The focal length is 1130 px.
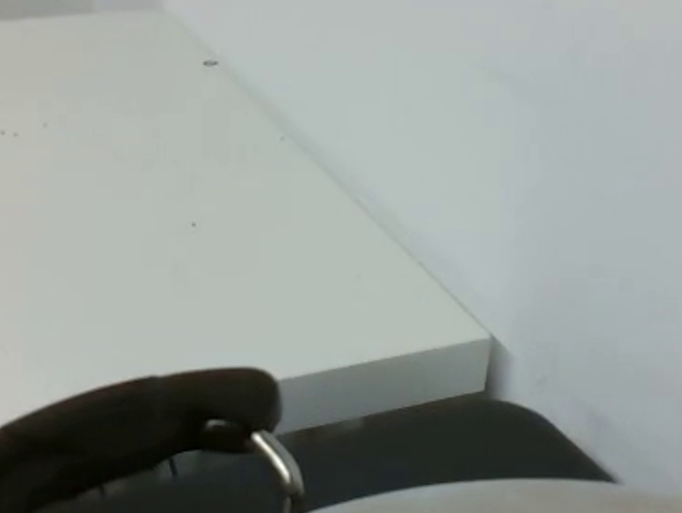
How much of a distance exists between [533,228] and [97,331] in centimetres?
21.7

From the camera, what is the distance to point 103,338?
548 mm

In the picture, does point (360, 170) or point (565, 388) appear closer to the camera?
point (565, 388)

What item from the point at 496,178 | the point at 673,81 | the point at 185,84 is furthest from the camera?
the point at 185,84

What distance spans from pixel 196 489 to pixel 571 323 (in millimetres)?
188

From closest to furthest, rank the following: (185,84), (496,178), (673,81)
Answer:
(673,81) → (496,178) → (185,84)

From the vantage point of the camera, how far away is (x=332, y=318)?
57.4 cm

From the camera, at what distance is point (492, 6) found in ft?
1.730

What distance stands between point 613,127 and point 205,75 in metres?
0.486

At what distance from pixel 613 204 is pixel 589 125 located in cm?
3.4

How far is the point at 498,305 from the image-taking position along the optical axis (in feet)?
1.867

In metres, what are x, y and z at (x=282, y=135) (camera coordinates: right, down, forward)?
(-0.041, -0.084, 0.788)

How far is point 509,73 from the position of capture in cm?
52.5

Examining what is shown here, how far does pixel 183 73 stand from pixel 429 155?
1.133ft

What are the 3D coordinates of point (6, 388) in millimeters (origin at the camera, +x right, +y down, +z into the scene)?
(-153, 60, 508)

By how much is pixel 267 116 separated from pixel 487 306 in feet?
0.974

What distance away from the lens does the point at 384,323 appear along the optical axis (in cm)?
57.4

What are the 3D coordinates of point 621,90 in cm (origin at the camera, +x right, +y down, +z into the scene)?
(11.0, -6.5, 45.9)

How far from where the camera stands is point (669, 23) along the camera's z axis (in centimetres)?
42.7

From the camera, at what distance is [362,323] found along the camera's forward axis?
57.2 cm

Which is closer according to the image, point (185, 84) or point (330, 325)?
point (330, 325)

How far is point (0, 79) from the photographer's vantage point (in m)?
0.866

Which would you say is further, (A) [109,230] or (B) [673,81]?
(A) [109,230]
